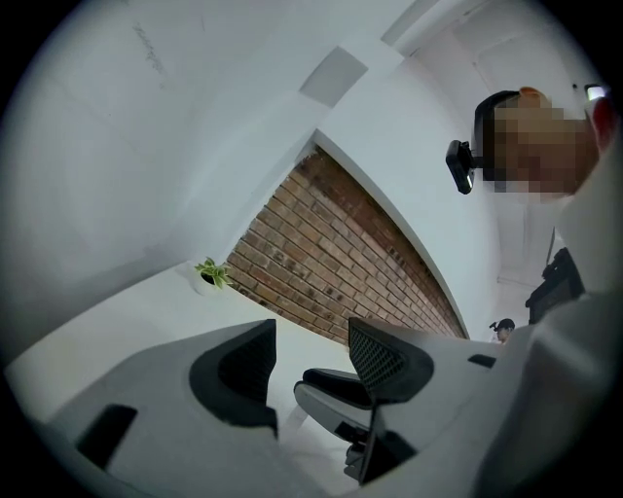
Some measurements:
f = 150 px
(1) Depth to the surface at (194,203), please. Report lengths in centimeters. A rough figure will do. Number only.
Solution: 36
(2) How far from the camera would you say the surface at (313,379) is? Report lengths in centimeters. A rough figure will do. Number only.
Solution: 15
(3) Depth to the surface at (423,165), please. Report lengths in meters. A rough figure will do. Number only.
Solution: 0.64
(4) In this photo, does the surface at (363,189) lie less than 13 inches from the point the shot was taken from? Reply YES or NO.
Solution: NO
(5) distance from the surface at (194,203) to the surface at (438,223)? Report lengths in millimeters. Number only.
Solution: 1211
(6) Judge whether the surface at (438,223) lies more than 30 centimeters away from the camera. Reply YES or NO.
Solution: YES
